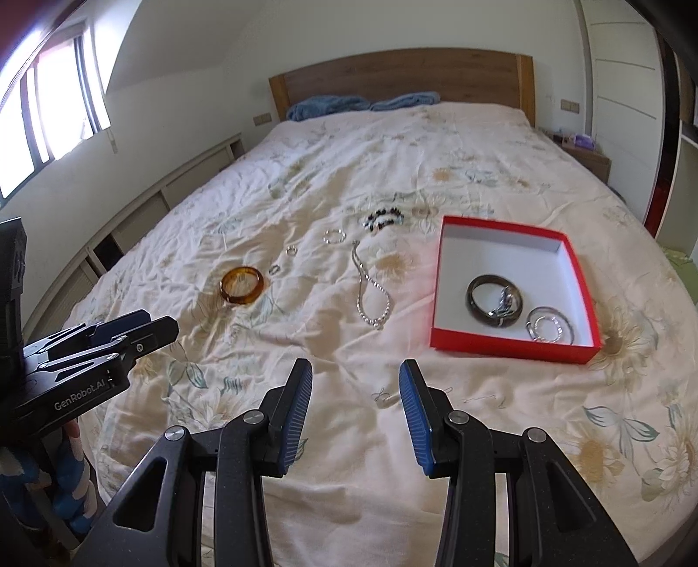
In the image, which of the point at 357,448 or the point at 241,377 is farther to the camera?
the point at 241,377

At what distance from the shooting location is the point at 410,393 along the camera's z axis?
9.9cm

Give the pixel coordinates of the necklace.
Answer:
[371, 288]

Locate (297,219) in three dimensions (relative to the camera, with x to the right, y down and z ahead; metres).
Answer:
(-0.117, -0.157, 0.520)

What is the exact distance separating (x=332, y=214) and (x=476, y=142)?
2.261 ft

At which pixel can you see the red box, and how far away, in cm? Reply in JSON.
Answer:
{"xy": [580, 279], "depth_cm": 26.3}

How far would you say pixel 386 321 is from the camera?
0.325 metres

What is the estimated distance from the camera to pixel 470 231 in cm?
37.8

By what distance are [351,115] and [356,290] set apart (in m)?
1.339

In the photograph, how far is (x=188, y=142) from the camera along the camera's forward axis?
1414 millimetres

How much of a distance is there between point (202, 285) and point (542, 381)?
1.663 feet

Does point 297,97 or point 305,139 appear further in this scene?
point 297,97

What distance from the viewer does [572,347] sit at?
21.1 cm

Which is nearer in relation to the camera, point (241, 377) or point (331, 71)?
point (241, 377)

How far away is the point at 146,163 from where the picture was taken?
44.71 inches

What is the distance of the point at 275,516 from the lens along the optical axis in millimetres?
174

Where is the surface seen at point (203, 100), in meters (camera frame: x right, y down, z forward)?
(-1.170, -1.510, 1.399)

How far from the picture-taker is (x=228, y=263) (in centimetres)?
45.2

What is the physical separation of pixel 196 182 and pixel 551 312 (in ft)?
6.875
